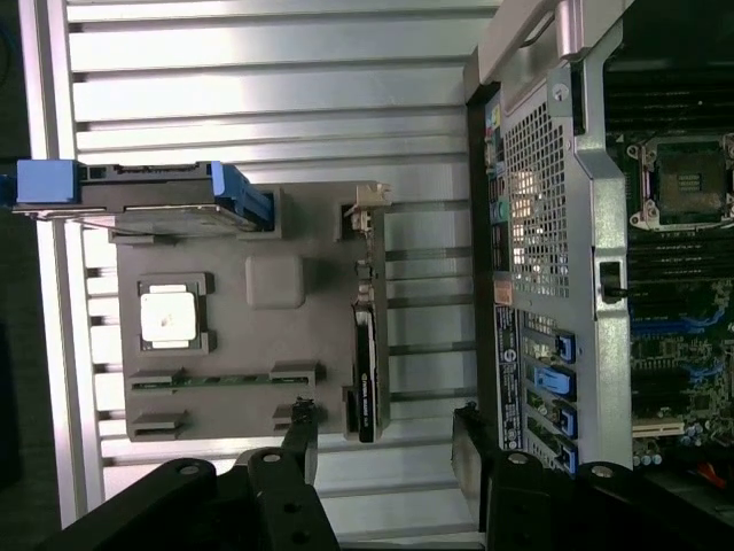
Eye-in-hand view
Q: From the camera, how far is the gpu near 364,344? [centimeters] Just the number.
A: 29.7
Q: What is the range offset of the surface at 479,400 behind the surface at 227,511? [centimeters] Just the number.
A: 27.6
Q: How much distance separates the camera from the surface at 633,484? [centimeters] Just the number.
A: 9.0
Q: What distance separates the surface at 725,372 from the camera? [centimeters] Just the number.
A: 36.9
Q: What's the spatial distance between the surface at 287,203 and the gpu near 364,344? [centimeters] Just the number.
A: 12.9
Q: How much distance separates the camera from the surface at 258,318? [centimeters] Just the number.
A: 37.1
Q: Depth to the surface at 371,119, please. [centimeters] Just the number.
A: 37.4
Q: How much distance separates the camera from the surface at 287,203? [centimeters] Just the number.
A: 35.0
